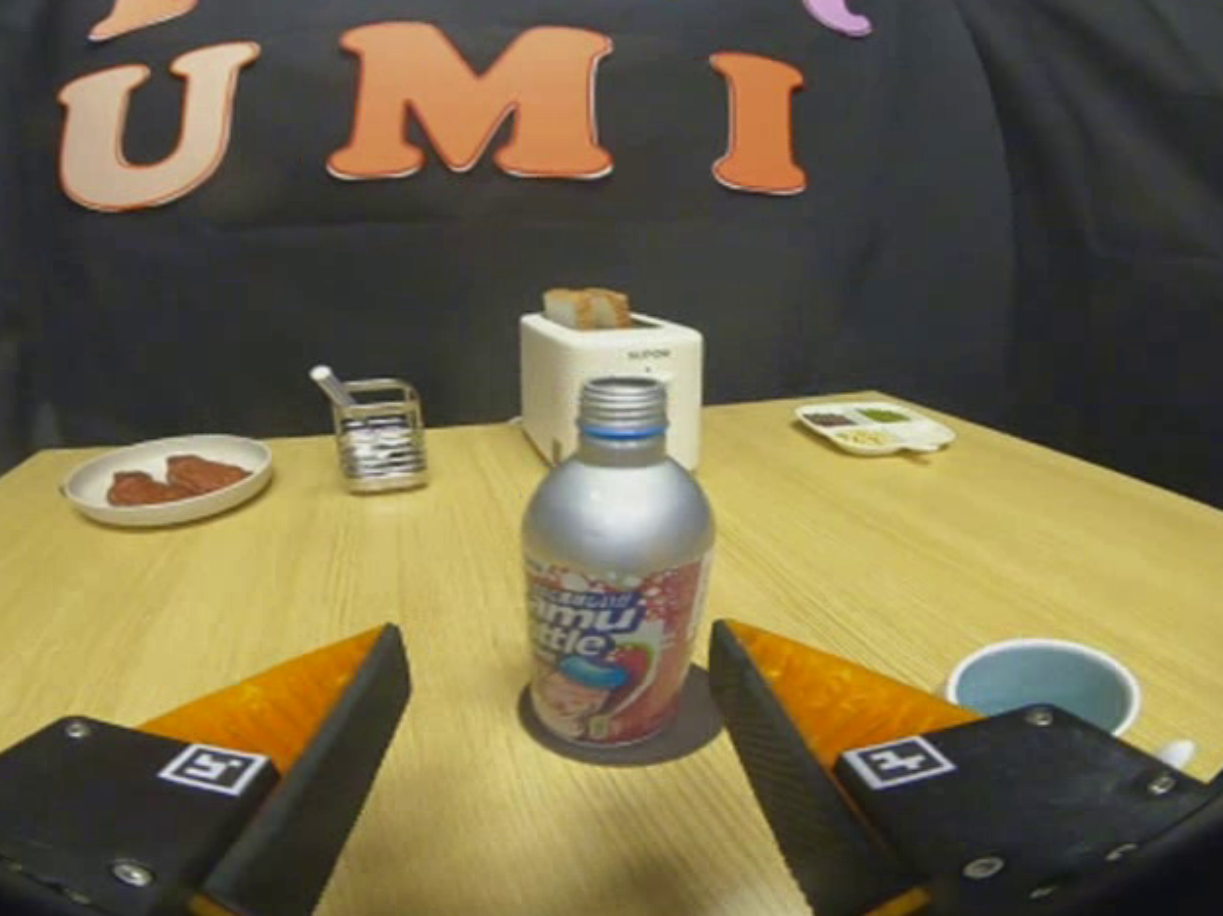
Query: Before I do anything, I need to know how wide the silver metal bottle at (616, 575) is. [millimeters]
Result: 60
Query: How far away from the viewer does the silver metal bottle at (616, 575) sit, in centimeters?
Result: 19
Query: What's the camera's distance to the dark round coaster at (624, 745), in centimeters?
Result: 22
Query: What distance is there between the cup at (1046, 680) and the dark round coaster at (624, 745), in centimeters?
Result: 16
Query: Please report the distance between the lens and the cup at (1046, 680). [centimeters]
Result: 14
